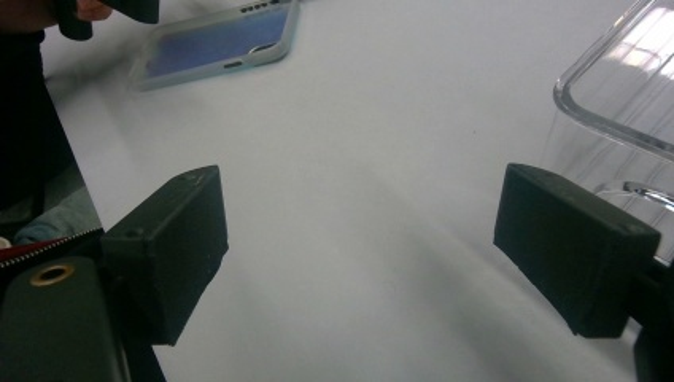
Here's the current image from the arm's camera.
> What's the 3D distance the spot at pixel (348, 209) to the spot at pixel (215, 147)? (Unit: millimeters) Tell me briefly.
That's roughly 109mm.
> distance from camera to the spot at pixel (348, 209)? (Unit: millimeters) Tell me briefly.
Maybe 173mm.
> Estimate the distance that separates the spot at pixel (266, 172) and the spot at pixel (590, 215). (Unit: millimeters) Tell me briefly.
roughly 163mm
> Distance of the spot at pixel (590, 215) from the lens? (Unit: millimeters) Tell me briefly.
The depth is 69mm.
